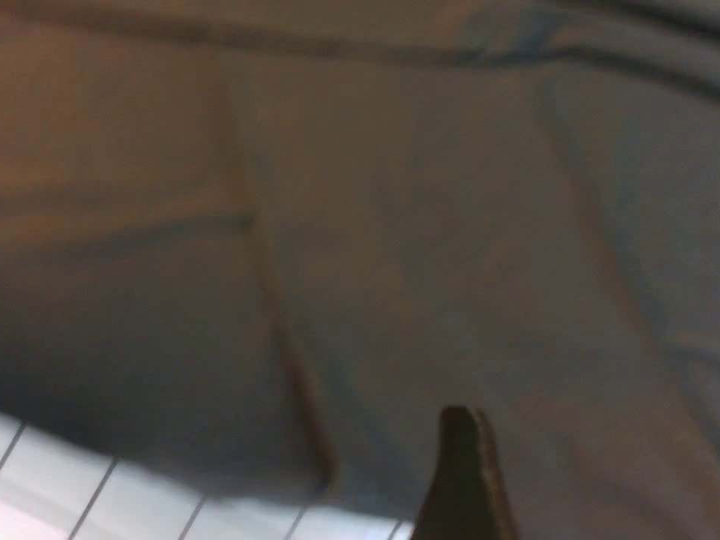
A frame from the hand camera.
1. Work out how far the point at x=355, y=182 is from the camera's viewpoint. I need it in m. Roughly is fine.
0.37 meters
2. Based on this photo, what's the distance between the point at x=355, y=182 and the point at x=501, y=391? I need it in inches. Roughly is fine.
5 inches
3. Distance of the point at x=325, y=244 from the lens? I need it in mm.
363 millimeters
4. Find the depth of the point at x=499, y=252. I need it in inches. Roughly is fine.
15 inches
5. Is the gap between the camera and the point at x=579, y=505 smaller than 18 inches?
yes
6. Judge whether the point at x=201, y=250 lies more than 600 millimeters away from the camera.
no
